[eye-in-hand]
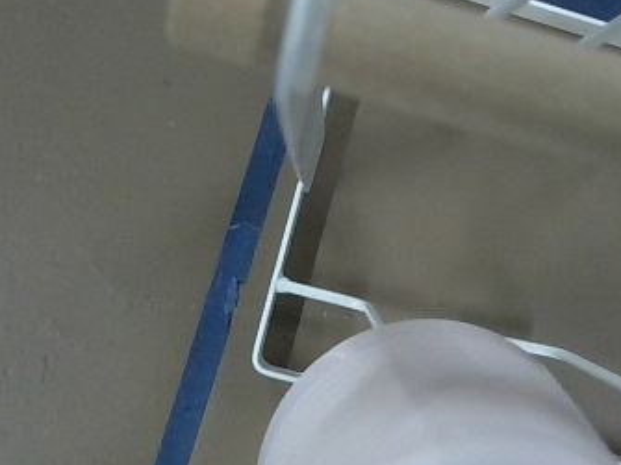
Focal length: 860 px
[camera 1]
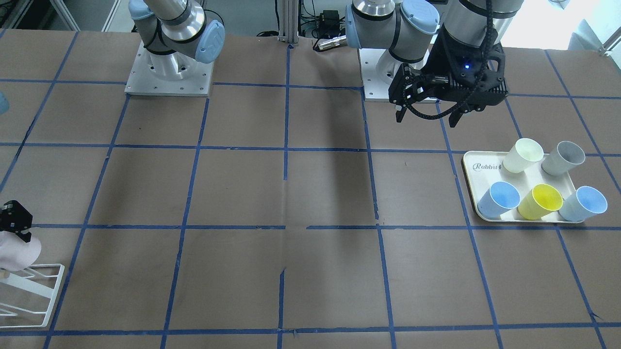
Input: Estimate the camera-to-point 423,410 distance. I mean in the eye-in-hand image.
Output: Approximately 12.8 centimeters.
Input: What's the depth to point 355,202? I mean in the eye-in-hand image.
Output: Approximately 26.8 centimeters.
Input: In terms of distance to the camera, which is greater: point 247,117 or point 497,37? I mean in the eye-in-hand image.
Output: Point 247,117.
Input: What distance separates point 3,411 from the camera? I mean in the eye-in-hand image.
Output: Approximately 27.0 centimeters.
